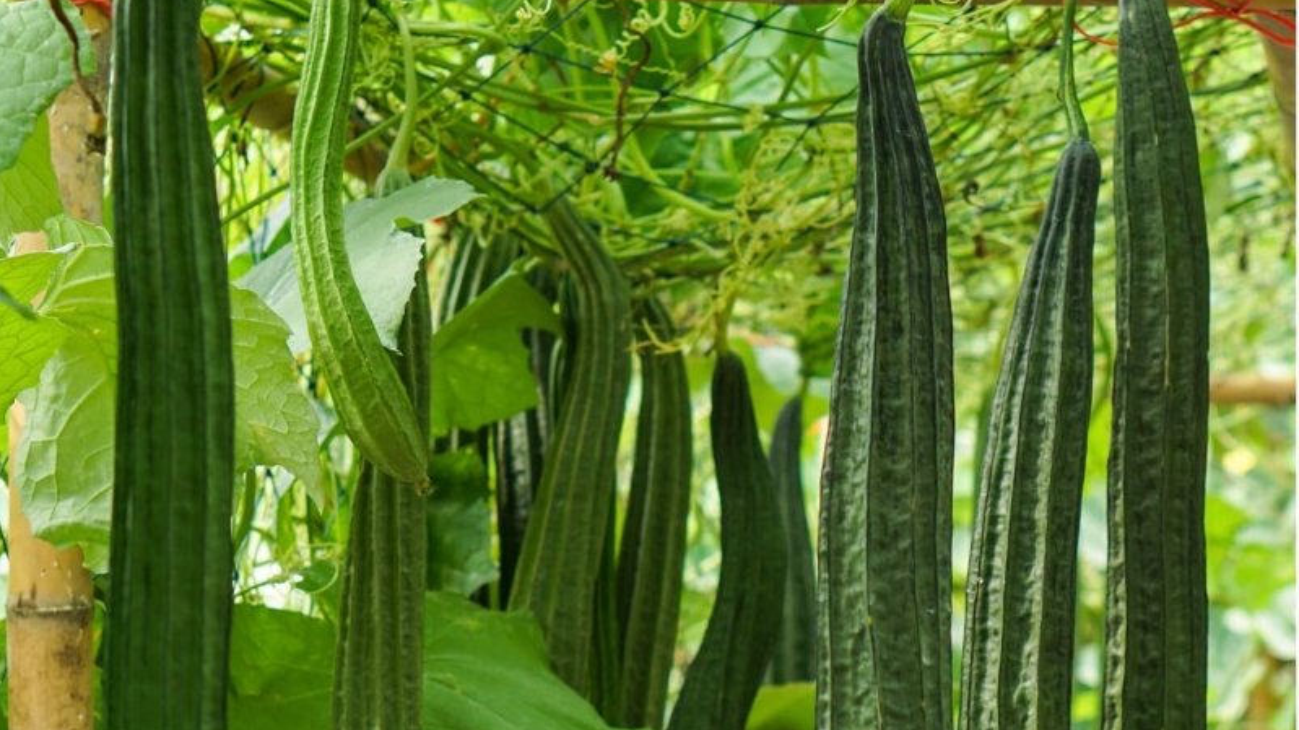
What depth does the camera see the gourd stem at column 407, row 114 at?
4.0 ft
